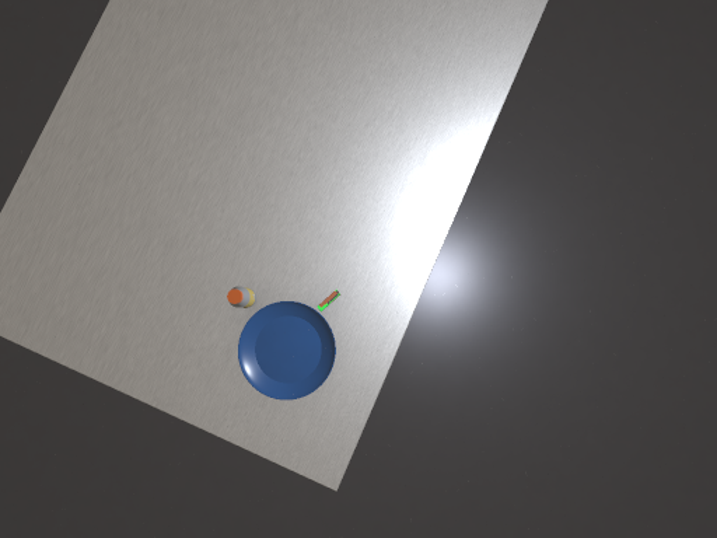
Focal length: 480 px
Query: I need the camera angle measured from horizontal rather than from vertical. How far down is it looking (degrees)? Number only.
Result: 85
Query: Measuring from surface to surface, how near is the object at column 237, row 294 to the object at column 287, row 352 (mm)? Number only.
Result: 20
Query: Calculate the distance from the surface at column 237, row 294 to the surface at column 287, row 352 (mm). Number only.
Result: 184
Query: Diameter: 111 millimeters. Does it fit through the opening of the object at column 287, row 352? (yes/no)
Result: yes
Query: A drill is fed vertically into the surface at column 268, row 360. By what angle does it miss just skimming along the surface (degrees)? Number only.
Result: 90
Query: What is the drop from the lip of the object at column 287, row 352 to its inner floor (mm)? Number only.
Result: 22
